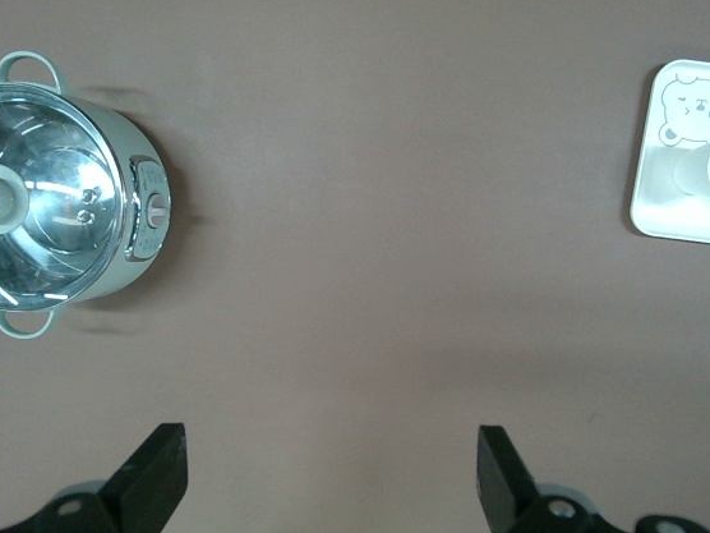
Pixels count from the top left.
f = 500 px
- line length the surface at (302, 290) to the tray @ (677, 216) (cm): 50
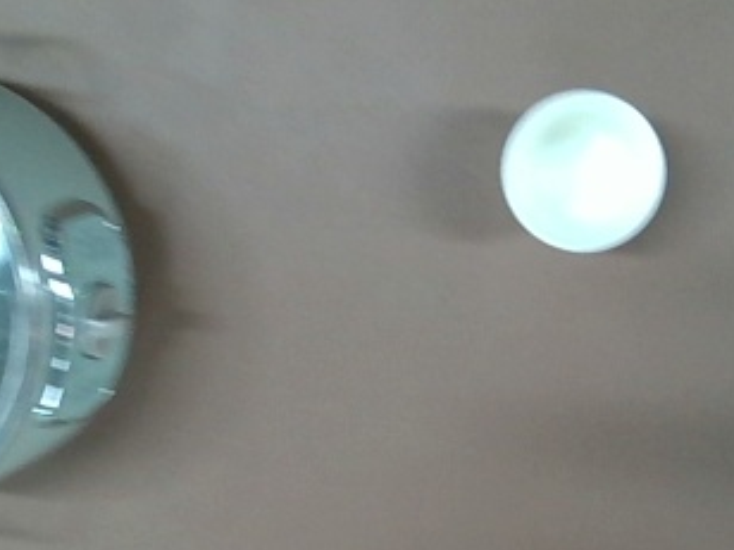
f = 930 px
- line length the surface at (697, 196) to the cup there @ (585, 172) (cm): 9
